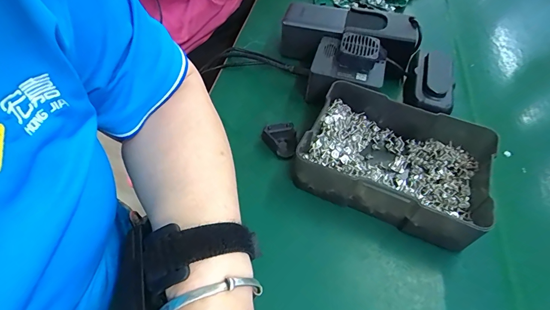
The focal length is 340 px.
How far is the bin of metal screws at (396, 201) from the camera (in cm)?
31.5
